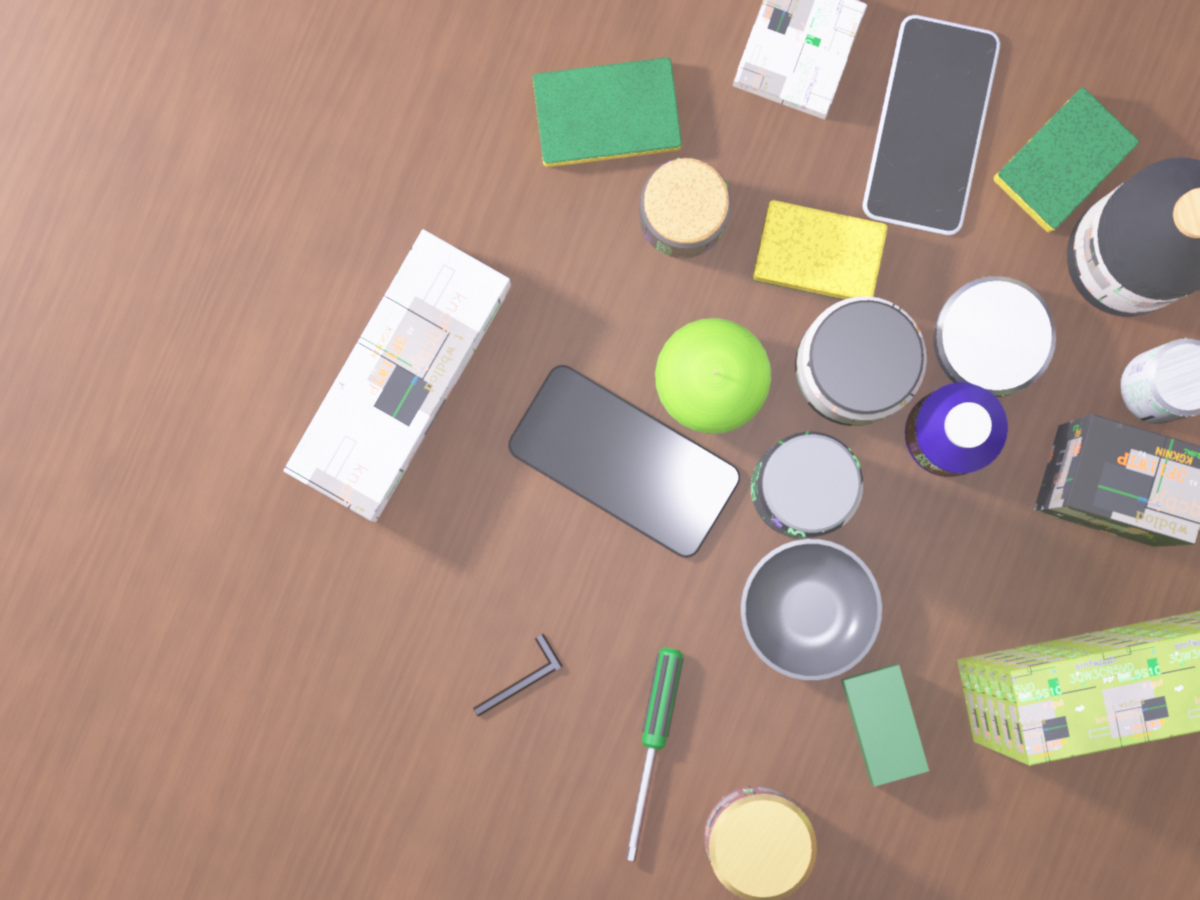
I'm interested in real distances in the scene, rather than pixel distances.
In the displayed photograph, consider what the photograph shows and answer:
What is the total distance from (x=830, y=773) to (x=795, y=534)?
0.677ft

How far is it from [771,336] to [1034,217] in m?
0.207

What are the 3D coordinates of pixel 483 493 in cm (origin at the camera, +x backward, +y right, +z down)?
(-257.6, -8.4, 3.1)

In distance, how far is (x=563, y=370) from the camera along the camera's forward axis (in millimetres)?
2571

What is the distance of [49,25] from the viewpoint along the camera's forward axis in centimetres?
258.7

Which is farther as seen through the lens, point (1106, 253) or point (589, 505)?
point (589, 505)

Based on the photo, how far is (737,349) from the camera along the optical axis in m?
2.510

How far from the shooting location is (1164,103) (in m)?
2.587

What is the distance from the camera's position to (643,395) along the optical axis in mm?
2578

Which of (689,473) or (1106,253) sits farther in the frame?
(689,473)

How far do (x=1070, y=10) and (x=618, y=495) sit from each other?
0.479 metres

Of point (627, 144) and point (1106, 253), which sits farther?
point (627, 144)

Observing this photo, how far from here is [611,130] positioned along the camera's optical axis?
2.560 m

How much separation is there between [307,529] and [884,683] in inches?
16.81

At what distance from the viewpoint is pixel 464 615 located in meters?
2.572

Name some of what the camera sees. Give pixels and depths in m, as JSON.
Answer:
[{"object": "can", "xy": [760, 843], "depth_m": 2.457}, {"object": "jar", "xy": [860, 361], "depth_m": 2.455}]

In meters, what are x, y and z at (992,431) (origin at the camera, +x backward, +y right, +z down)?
(-2.463, 0.270, -0.013)

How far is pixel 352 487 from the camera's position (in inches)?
98.71
